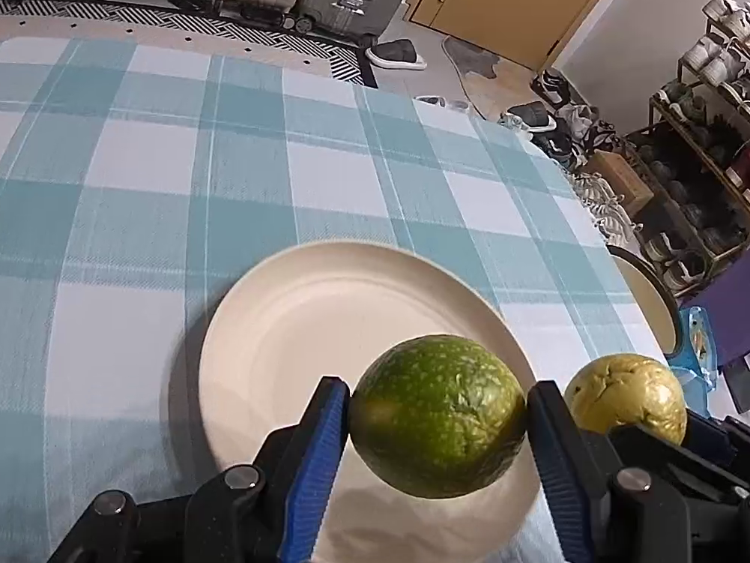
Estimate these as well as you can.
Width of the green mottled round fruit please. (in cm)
4.8
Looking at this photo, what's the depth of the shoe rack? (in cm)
148.9
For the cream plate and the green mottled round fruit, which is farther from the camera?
cream plate
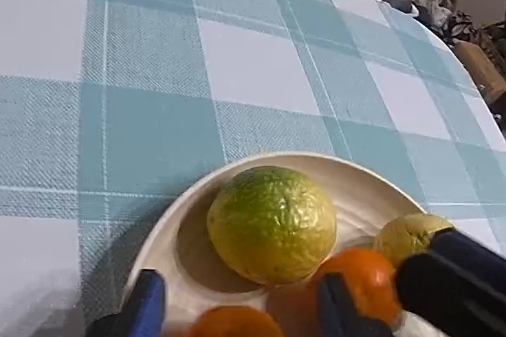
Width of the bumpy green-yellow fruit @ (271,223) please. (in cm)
5.3
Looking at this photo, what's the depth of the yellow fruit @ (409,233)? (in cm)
21.1
